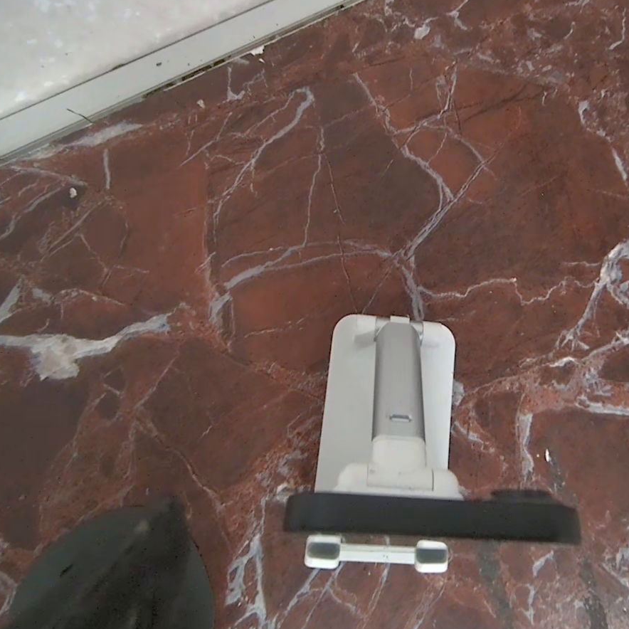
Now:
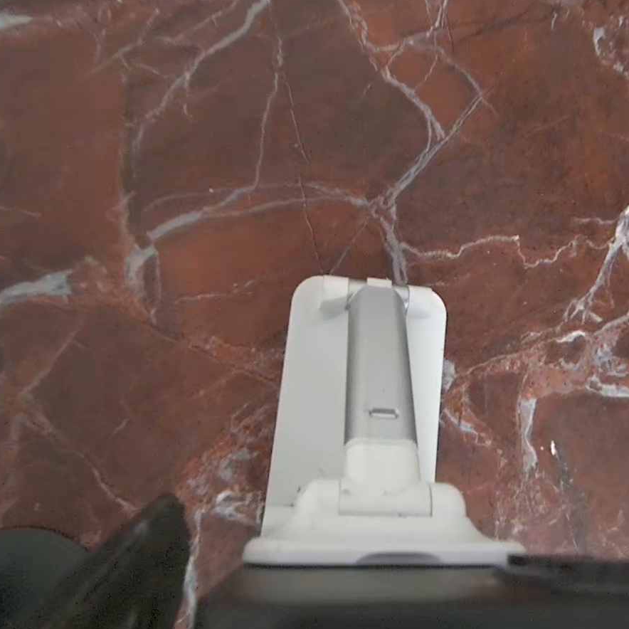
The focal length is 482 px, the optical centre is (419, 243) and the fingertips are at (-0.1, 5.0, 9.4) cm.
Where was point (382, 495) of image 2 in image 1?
[397, 474]
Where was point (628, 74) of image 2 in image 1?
[610, 138]
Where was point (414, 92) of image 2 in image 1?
[428, 164]
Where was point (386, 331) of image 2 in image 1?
[404, 357]
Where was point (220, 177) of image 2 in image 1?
[278, 238]
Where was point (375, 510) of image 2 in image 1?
[392, 484]
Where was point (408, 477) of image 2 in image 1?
[417, 463]
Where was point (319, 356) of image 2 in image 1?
[355, 380]
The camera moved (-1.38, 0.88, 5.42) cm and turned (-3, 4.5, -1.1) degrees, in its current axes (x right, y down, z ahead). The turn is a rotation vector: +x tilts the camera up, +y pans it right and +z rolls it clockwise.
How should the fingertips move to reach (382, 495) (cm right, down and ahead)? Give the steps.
Match in image 1: (397, 474)
Lens distortion: small
With the camera's turn undone = (397, 474) rotated by (3, -4.5, 1.1) degrees = (356, 444)
Shift in y = 444 - 495 = -51 px
Pixels from centre = 444 - 243 = 201 px
Depth = (focal length · move down - pixels from centre · move ahead) / shift = (482 · 0.88 - 201 · 5.42) / (-51) = (424.16 - 1089.42) / (-51) = -665.26 / (-51) = 13.0 cm
Right of the camera ≈ -1.0 cm
Down from the camera ≈ 6.4 cm
From the fingertips = (right, down, depth) - fingertips = (-1.0, 6.4, 13.0) - (-0.1, 5.0, 9.4) = (-0.9, 1.4, 3.6) cm
Is that point where the fingertips would close? no
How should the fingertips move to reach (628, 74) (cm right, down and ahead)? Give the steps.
Match in image 1: (610, 138)
Lens distortion: small
With the camera's turn undone = (610, 138) rotated by (3, -4.5, 1.1) degrees = (572, 118)
Shift in x = 572 - 628 = -56 px
Pixels from centre = 572 - 419 = 153 px
Depth = (focal length · move right - pixels from centre · move ahead) / shift = (482 · (-1.38) - 153 · 5.42) / (-56) = (-665.16 - 829.26) / (-56) = -1494.42 / (-56) = 26.7 cm
Right of the camera ≈ 11.6 cm
Down from the camera ≈ -8.8 cm
From the fingertips = (right, down, depth) - fingertips = (11.6, -8.8, 26.7) - (-0.1, 5.0, 9.4) = (11.7, -13.8, 17.3) cm
Is that point where the fingertips would close? no
